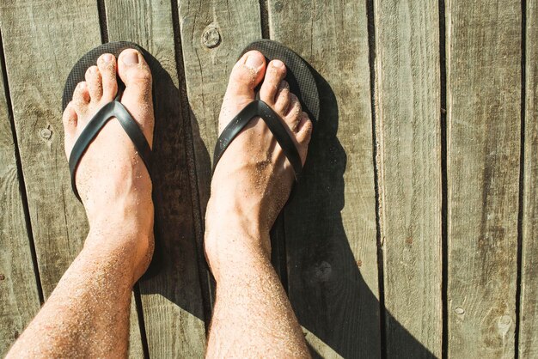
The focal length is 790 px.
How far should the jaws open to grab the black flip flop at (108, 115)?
105 mm.
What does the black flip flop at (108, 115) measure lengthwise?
265 mm.
